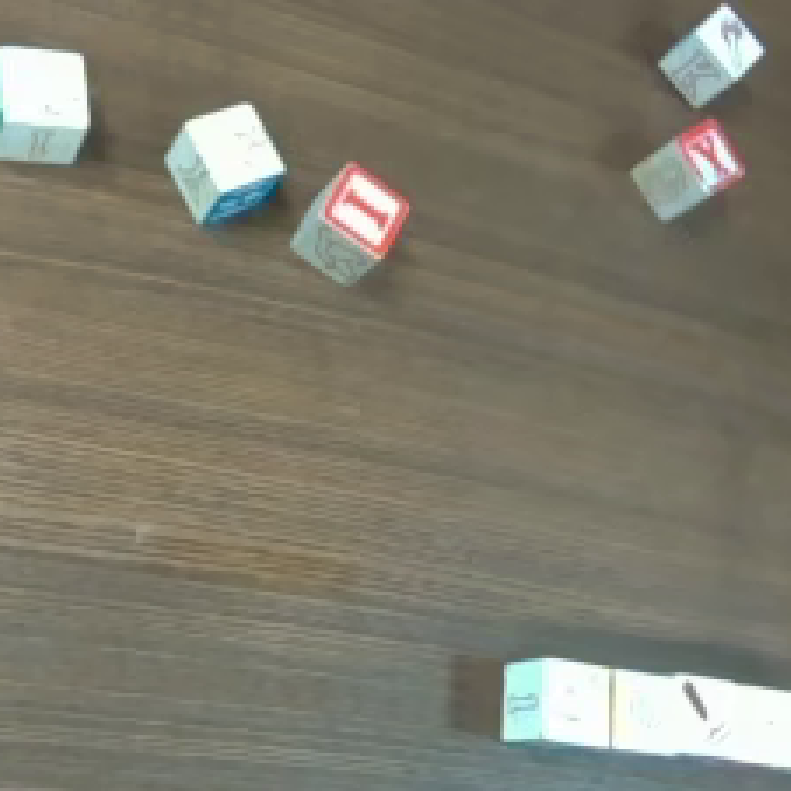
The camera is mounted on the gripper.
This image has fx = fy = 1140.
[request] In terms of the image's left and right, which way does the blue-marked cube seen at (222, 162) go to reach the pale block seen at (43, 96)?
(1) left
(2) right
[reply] (1) left
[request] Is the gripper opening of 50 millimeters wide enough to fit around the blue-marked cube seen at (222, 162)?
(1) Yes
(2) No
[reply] (1) Yes
